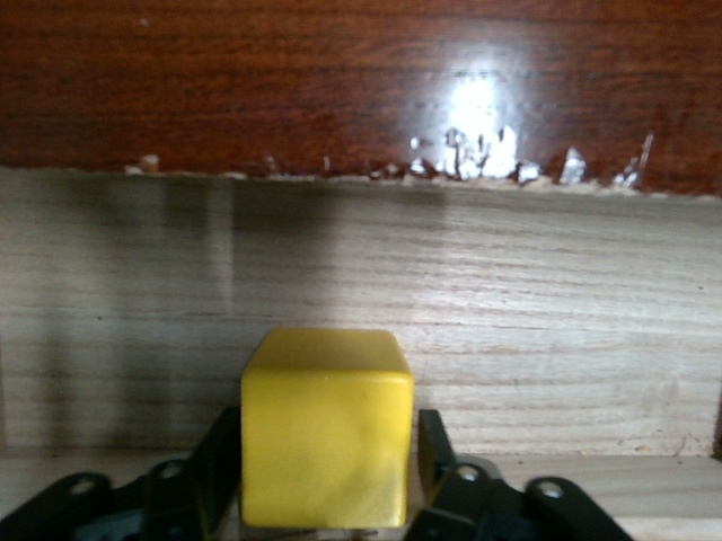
Question: Is it the block at column 325, row 428 or the spot at column 204, row 167 that's farther from the camera? Reply in plain English.
Answer: Out of the block at column 325, row 428 and the spot at column 204, row 167, the one further from the camera is the block at column 325, row 428.

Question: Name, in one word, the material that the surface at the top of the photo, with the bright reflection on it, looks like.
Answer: Wood

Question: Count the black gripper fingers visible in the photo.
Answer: Two fingers

Question: Has the spot at column 27, row 90 got more than 13 cm of space between it and the camera?
Answer: No

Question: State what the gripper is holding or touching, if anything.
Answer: The gripper is holding a yellow block between its fingers.

